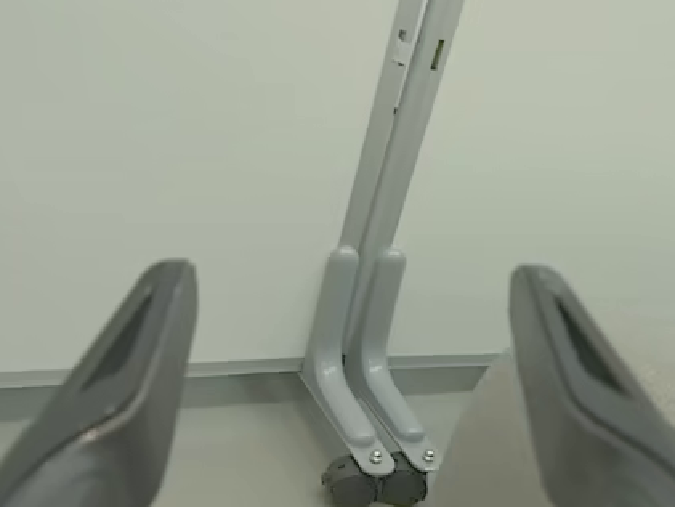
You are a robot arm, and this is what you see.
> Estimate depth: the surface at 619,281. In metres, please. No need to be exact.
1.17m
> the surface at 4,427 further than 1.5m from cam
Nope
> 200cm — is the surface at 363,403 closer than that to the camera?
Yep
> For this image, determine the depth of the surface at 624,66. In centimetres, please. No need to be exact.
100cm
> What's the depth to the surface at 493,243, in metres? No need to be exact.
1.03m
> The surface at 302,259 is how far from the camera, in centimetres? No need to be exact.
92cm
